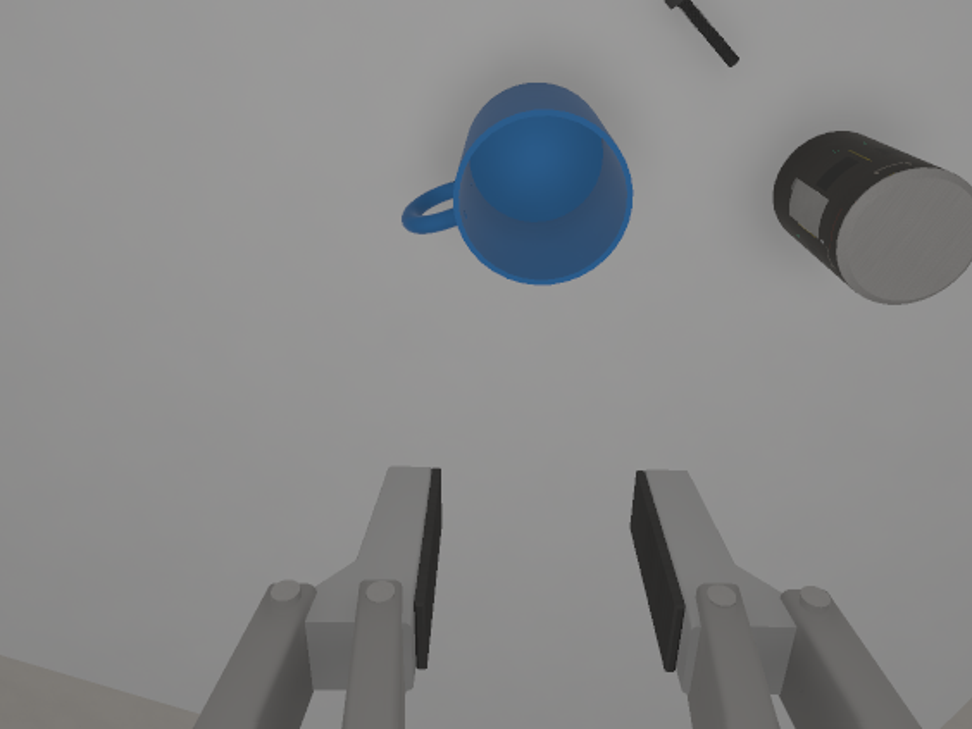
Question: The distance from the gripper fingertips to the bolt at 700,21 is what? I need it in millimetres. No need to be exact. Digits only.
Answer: 357

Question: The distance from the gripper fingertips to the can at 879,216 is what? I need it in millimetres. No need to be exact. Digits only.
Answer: 295

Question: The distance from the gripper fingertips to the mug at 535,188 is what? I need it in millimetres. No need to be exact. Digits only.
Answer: 340

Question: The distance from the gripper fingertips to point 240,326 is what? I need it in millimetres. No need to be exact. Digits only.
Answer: 414

